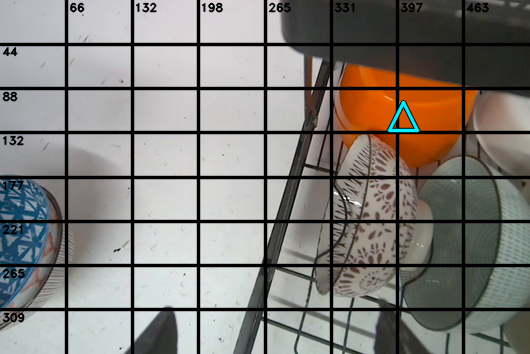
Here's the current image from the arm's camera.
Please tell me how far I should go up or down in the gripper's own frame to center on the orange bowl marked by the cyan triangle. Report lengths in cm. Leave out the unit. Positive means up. +0.4
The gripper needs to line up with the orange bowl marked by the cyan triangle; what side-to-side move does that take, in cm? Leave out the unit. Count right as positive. +9.8
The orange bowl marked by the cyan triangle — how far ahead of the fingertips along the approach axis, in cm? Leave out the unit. 15.3
